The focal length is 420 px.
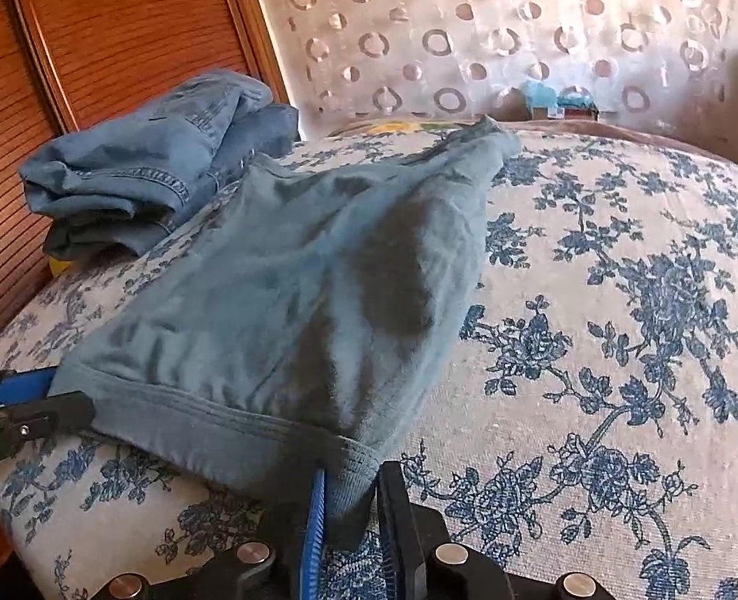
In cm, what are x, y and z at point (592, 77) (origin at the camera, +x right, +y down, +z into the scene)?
(108.5, -113.8, 164.8)

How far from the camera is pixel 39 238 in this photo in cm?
69.6

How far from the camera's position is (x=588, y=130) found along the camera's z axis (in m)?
1.138

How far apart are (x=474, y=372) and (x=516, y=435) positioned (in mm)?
34

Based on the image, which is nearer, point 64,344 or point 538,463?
point 538,463

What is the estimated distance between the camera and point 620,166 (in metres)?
0.306

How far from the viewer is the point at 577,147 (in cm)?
34.8

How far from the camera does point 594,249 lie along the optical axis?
0.214 m

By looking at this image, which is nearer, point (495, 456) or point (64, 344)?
point (495, 456)

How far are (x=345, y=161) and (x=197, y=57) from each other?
3.274ft

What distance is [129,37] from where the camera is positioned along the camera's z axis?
805 millimetres

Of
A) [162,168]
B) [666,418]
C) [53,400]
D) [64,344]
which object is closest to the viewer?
[666,418]

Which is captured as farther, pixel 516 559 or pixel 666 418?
pixel 666 418

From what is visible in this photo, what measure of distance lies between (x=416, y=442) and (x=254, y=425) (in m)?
0.061

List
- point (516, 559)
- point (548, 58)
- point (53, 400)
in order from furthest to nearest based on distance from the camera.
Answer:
1. point (548, 58)
2. point (53, 400)
3. point (516, 559)

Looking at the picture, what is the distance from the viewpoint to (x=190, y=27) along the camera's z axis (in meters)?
0.981

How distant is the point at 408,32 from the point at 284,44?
0.721 metres

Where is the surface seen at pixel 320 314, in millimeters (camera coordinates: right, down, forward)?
(-22, 7, 191)

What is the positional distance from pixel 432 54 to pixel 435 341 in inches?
86.64

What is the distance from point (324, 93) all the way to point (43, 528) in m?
2.489

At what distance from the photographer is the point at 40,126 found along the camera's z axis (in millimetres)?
660

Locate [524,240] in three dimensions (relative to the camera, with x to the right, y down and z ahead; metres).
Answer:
(0.090, -0.037, 0.231)

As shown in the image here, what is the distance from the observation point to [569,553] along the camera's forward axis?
9.8 cm
